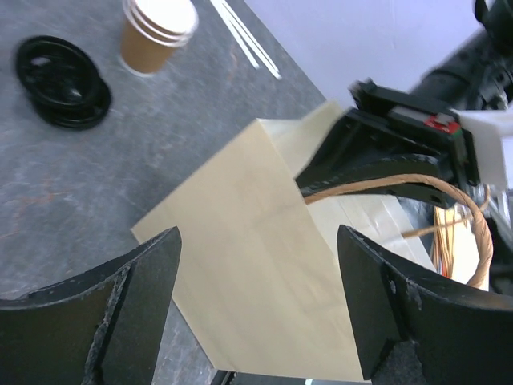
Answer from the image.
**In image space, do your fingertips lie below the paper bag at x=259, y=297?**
no

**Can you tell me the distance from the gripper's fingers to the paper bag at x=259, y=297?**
about 0.139 m

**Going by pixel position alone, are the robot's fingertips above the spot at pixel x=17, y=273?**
yes

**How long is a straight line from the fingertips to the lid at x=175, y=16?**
about 0.381 m

